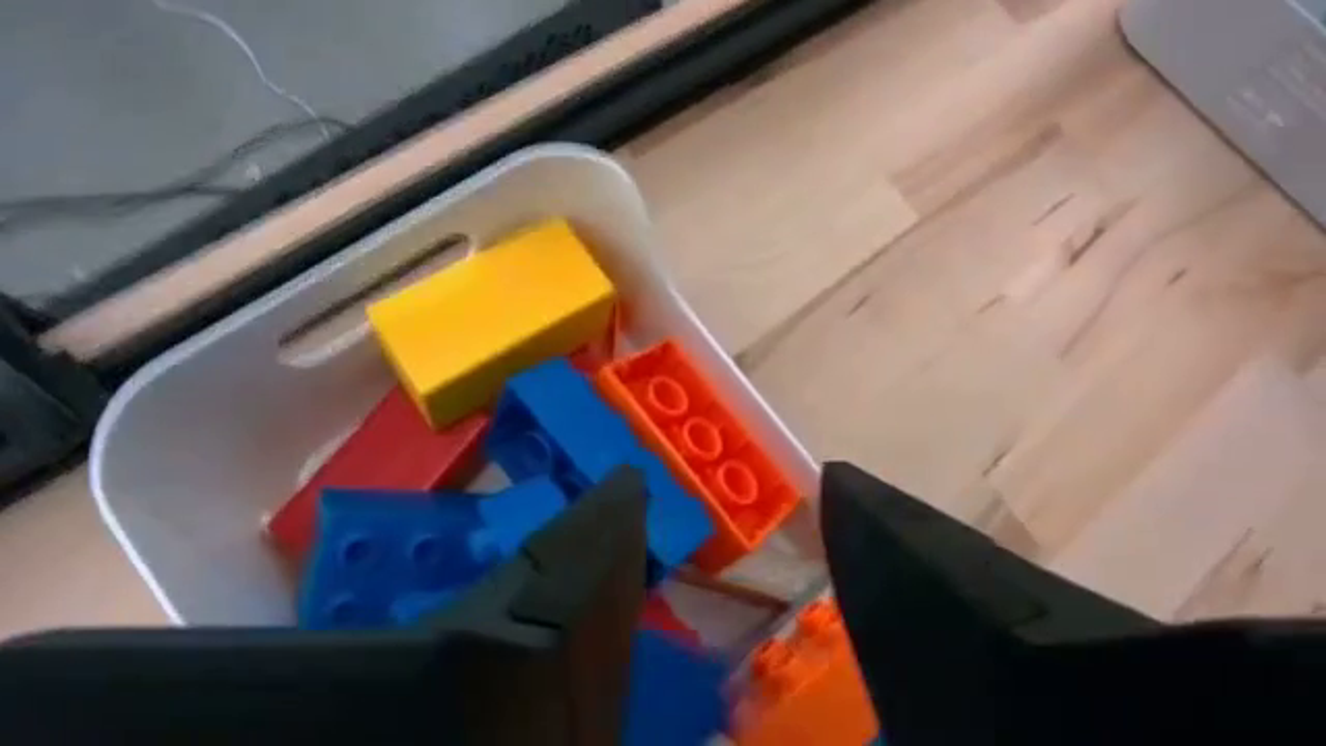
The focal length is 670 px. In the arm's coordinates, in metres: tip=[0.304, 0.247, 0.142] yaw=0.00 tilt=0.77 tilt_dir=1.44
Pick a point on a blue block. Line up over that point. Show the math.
Blue block: pixel (674, 701)
Going straight down, the gripper lands at: (681, 556)
Gap right in the picture ≈ -0.002 m
Gap up in the picture ≈ -0.033 m
Picture right, in the arm's axes = (cos(yaw), sin(yaw)) = (cos(0.00), sin(0.00)) = (1.000, 0.000)
Picture up, in the arm's axes = (-sin(yaw), cos(yaw)) = (0.000, 1.000)
Move = gap right * picture right + gap up * picture up = -0.002 * (1.000, 0.000) + (-0.033) * (0.000, 1.000) = (-0.002, -0.033) m
New position = tip + move = (0.304, 0.247) + (-0.002, -0.033) = (0.302, 0.214) m
Length of the move = sqrt((-0.002)^2 + (-0.033)^2) = 0.033 m
Lined up already (within 0.02 m)? 0.033 >= 0.02, so no
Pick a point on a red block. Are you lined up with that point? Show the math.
Red block: pixel (398, 454)
Going straight down, the gripper lands at: (681, 556)
Gap right in the picture ≈ -0.077 m
Gap up in the picture ≈ 0.030 m
Picture right, in the arm's axes = (cos(yaw), sin(yaw)) = (cos(0.00), sin(0.00)) = (1.000, 0.000)
Picture up, in the arm's axes = (-sin(yaw), cos(yaw)) = (0.000, 1.000)
Move = gap right * picture right + gap up * picture up = -0.077 * (1.000, 0.000) + 0.030 * (0.000, 1.000) = (-0.077, 0.030) m
New position = tip + move = (0.304, 0.247) + (-0.077, 0.030) = (0.227, 0.277) m
Length of the move = sqrt((-0.077)^2 + 0.030^2) = 0.083 m
Lined up (within 0.02 m)? 0.083 >= 0.02, so no
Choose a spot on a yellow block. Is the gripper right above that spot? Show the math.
Yellow block: pixel (512, 307)
Going straight down, the gripper lands at: (681, 556)
Gap right in the picture ≈ -0.045 m
Gap up in the picture ≈ 0.063 m
Picture right, in the arm's axes = (cos(yaw), sin(yaw)) = (cos(0.00), sin(0.00)) = (1.000, 0.000)
Picture up, in the arm's axes = (-sin(yaw), cos(yaw)) = (0.000, 1.000)
Move = gap right * picture right + gap up * picture up = -0.045 * (1.000, 0.000) + 0.063 * (0.000, 1.000) = (-0.045, 0.063) m
New position = tip + move = (0.304, 0.247) + (-0.045, 0.063) = (0.259, 0.310) m
Length of the move = sqrt((-0.045)^2 + 0.063^2) = 0.077 m
Lined up (within 0.02 m)? 0.077 >= 0.02, so no
